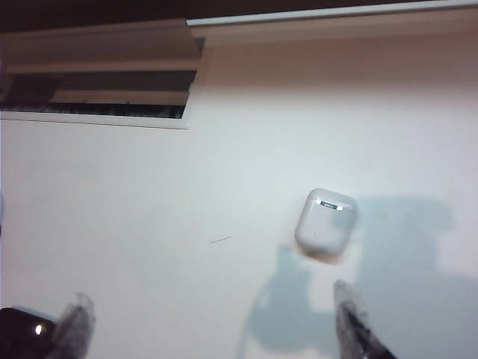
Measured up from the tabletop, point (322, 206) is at 16 millimetres.
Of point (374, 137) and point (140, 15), point (374, 137) is lower.
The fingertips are 209 millimetres off the tabletop.
